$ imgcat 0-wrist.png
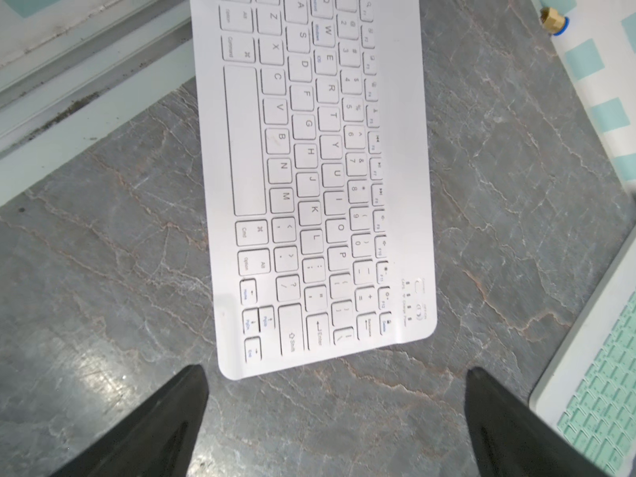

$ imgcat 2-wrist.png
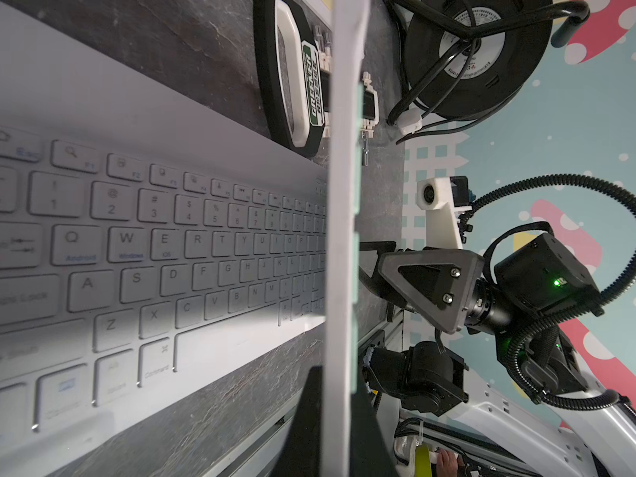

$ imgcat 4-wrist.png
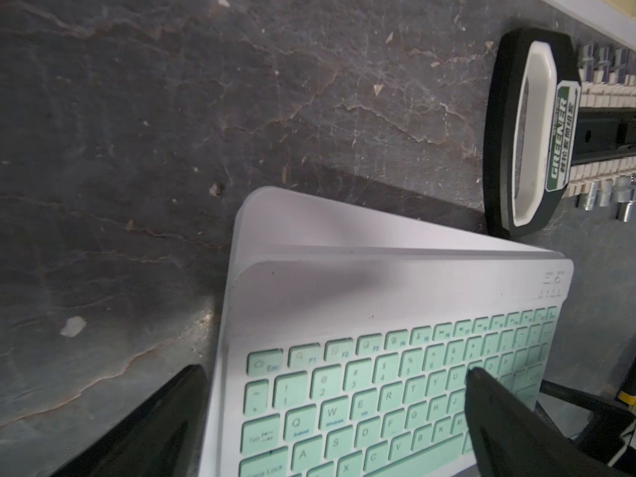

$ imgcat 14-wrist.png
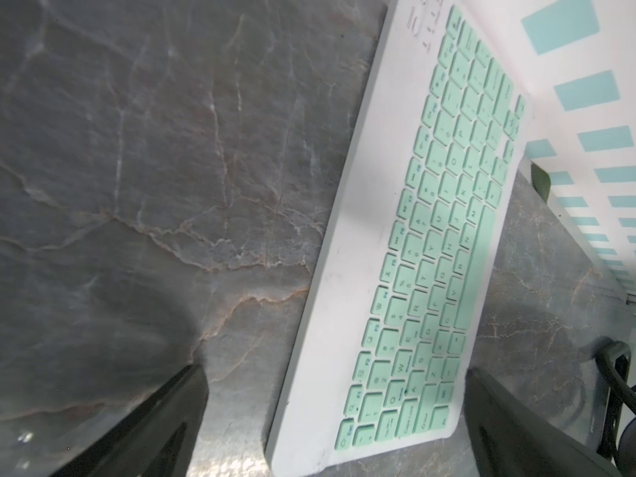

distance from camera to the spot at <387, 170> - 5 in.
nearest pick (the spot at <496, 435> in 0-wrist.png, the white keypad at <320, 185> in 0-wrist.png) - The spot at <496, 435> in 0-wrist.png.
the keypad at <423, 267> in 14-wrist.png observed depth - 6 in.
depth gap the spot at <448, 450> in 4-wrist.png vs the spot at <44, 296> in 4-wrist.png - 3 in.
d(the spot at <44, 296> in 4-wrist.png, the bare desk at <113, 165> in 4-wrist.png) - 2 in.
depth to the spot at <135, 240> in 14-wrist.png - 4 in.
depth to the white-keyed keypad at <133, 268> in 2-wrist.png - 5 in.
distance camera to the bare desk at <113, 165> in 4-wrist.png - 4 in.
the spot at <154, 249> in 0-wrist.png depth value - 6 in.
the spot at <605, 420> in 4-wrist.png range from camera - 8 in.
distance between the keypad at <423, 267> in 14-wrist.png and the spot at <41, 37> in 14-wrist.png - 7 in.
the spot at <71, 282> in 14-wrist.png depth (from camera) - 3 in.
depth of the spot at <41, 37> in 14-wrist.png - 3 in.
